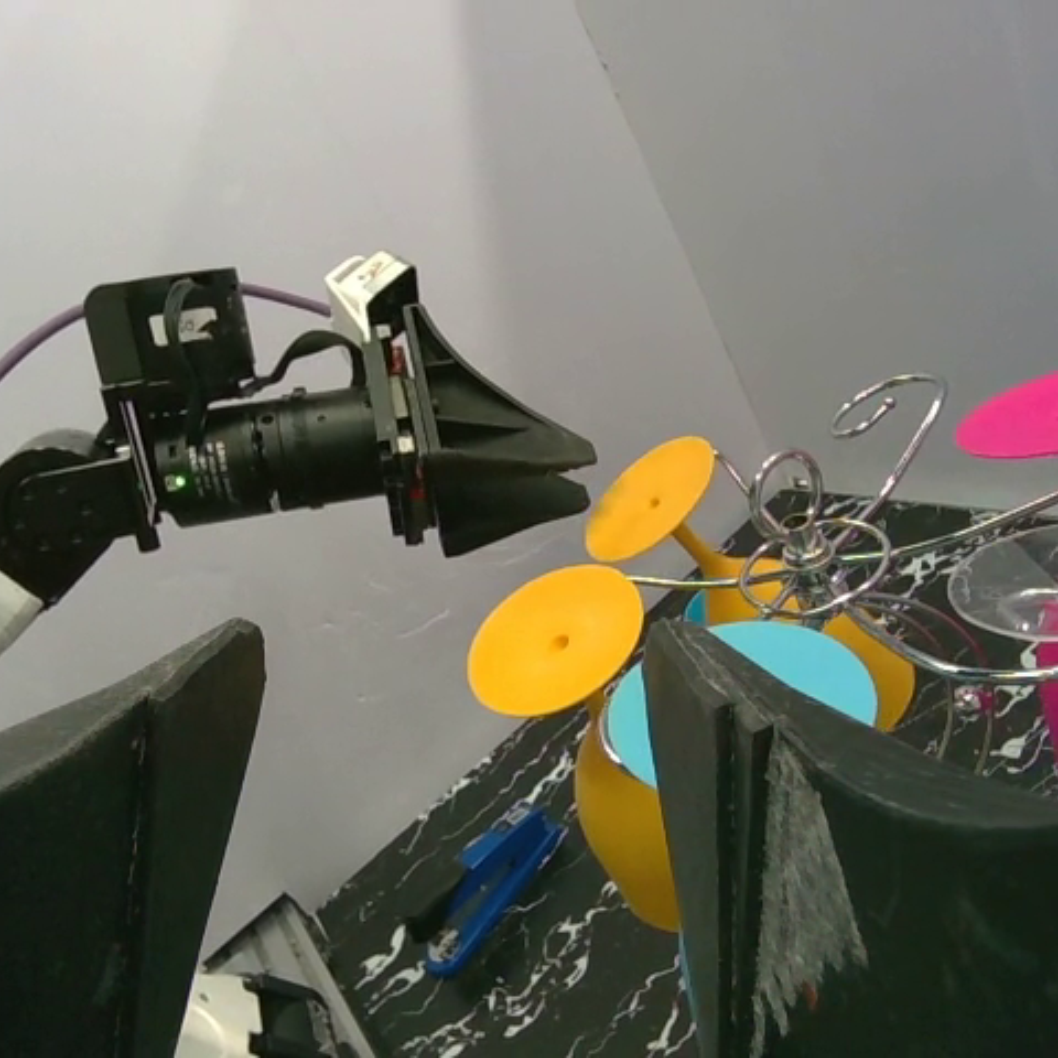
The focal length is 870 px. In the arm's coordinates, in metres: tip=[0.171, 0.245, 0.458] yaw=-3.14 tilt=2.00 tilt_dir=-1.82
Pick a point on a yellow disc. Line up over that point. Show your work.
Yellow disc: pixel (565, 633)
Going straight down, the gripper lands: below the image
Offset right in the image ≈ -0.011 m
Offset up in the image ≈ 0.170 m
Image right, in the arm's axes = (cos(yaw), sin(yaw)) = (cos(-3.14), sin(-3.14)) = (-1.000, -0.002)
Image up, in the arm's axes = (-sin(yaw), cos(yaw)) = (0.002, -1.000)
Move = offset right × image right + offset up × image up = -0.011 × (-1.000, -0.002) + 0.170 × (0.002, -1.000) = (0.011, -0.170) m
Goal = tip + move = (0.171, 0.245) + (0.011, -0.170) = (0.182, 0.075) m
Distance to move = √(0.011² + (-0.170)²) = 0.170 m
Lined up already (within 0.02 m)? 0.170 ≥ 0.02, so no
